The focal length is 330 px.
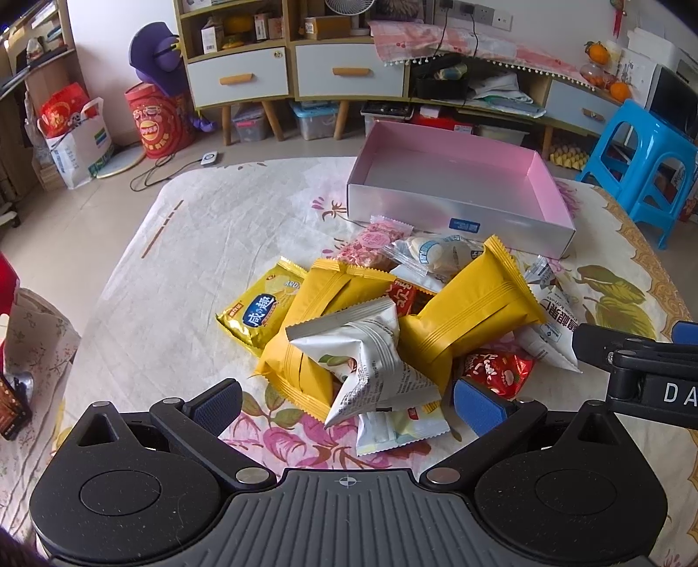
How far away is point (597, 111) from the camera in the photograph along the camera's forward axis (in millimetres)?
851

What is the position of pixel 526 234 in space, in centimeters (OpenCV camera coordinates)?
(18.7, -7.1, 30.3)

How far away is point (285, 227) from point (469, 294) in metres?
0.224

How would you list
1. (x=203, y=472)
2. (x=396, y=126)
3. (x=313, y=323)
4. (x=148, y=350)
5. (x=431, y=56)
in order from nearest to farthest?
(x=203, y=472), (x=313, y=323), (x=148, y=350), (x=396, y=126), (x=431, y=56)

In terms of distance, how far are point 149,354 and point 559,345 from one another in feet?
1.159

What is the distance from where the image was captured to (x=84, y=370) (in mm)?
243

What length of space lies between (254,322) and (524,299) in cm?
20.5

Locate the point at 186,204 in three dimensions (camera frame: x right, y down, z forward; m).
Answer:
(-0.219, -0.132, 0.387)

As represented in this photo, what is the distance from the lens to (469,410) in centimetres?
12.0

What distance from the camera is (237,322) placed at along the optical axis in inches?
10.06

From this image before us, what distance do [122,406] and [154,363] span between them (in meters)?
0.052

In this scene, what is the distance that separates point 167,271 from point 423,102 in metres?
1.072

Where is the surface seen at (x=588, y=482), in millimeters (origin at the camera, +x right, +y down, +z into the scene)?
(51, 38, 47)

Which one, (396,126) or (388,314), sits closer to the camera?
(388,314)

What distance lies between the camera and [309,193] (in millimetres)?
390

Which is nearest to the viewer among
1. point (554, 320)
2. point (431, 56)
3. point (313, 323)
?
point (313, 323)

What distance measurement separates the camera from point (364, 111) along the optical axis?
103.8cm

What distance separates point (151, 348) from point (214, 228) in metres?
0.163

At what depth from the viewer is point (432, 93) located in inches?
36.83

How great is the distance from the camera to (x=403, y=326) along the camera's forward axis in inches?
8.64

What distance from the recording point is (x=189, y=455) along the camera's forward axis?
0.069m

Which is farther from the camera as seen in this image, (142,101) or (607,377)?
(142,101)

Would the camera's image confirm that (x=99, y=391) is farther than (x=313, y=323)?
Yes
